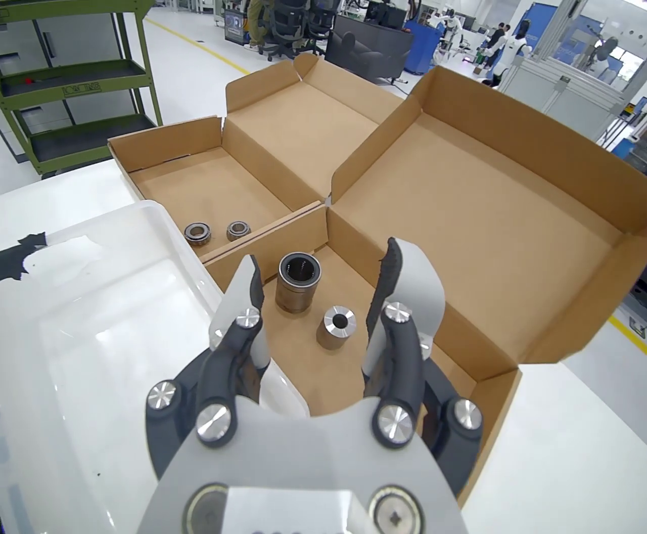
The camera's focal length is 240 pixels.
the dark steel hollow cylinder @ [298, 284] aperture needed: 5 centimetres
